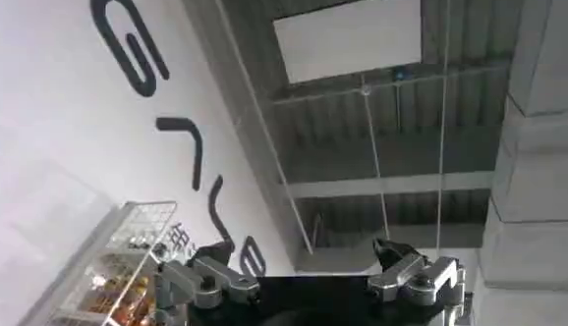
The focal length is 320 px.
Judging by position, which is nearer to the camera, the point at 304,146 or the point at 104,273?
the point at 104,273

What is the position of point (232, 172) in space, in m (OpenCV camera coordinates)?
(-0.273, 0.049, 1.686)

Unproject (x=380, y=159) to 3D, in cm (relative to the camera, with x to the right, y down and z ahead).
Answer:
(66.7, -2.4, 220.9)

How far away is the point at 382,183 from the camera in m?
2.136

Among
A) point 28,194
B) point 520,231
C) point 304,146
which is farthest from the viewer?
point 304,146

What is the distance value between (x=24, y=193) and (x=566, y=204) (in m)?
2.137

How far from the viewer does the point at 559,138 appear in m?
1.362

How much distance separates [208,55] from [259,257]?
121.0cm

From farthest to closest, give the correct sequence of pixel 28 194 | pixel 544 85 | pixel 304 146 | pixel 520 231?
pixel 304 146
pixel 520 231
pixel 544 85
pixel 28 194

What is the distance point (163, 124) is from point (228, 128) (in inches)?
19.84

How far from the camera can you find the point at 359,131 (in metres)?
2.316

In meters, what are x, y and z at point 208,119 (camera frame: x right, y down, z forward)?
(-0.358, -0.208, 1.511)

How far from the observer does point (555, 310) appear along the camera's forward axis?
6.724 feet

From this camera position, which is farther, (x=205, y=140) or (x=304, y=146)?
(x=304, y=146)

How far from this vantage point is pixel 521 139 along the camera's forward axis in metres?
1.404

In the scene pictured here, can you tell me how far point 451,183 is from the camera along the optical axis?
202.6cm

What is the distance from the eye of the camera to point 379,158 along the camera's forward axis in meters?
2.218

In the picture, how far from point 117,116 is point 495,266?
219.0 centimetres

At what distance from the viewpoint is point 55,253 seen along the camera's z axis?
0.793 metres

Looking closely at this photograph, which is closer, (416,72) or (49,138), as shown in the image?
(49,138)

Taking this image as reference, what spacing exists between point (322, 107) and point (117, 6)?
58.05 inches

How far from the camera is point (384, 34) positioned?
1.425 meters

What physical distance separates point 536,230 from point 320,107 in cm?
142.0
